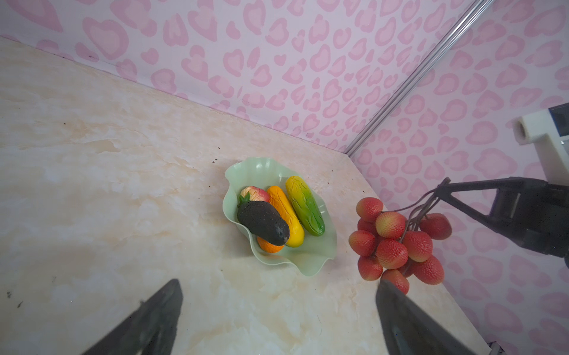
Prompt: Quick one: the surface at <129, 261> or the surface at <403, 316>, which is farther out from the camera?
Response: The surface at <129, 261>.

Prompt: Quick one: the surface at <272, 231> or the surface at <273, 36>, which is farther out from the camera?
Response: The surface at <273, 36>.

Prompt: Quick one: the surface at <135, 337> or the surface at <136, 216>, which is farther out from the camera?
Response: The surface at <136, 216>.

Prompt: Quick one: depth of the surface at <386, 254>?
Response: Around 26.7 cm.

Prompt: What distance is there between the surface at <136, 216> and the surface at <135, 337>?
Response: Around 25.2 cm.

Prompt: Between the surface at <272, 231> and the surface at <403, 316>, what's the distance?
Response: Around 21.6 cm.

